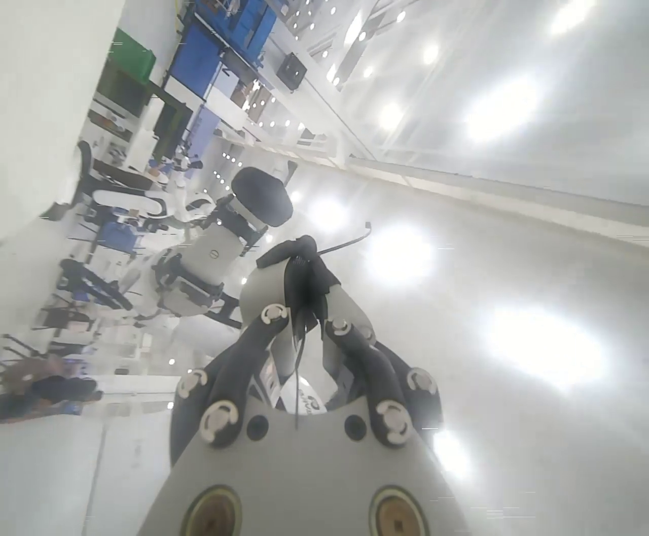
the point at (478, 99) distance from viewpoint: 325.9 centimeters
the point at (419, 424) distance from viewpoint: 6.5 centimeters
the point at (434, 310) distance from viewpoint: 335.5 centimeters
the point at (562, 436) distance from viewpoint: 209.6 centimeters
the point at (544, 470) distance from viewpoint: 212.0 centimeters
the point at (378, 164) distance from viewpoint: 448.6 centimeters
